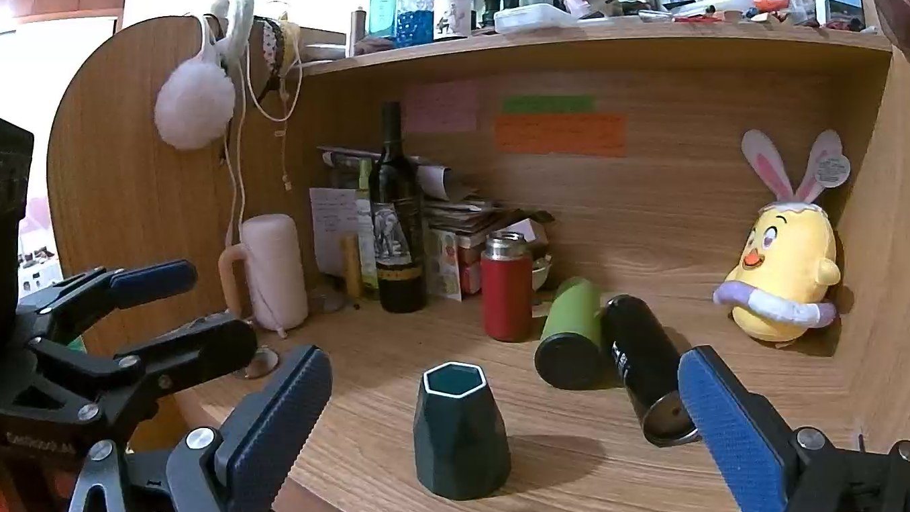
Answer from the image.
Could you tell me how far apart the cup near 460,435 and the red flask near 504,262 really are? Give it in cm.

24.8 centimeters

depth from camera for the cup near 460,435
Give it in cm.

25.3 centimeters

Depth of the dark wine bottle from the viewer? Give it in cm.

54.6 centimeters

